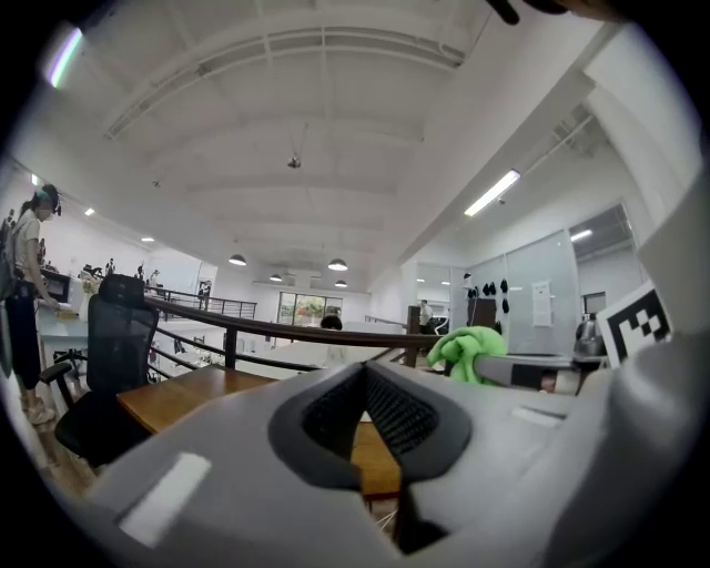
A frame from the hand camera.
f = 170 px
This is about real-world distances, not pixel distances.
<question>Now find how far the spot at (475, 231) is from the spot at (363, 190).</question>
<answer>They're about 263 cm apart.</answer>
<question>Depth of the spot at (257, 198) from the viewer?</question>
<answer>Maybe 323 cm.</answer>
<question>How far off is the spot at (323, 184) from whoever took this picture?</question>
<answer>298 cm, roughly.</answer>
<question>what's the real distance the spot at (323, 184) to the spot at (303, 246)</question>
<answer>approx 266 cm</answer>
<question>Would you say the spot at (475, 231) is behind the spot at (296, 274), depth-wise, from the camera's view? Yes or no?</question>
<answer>no</answer>
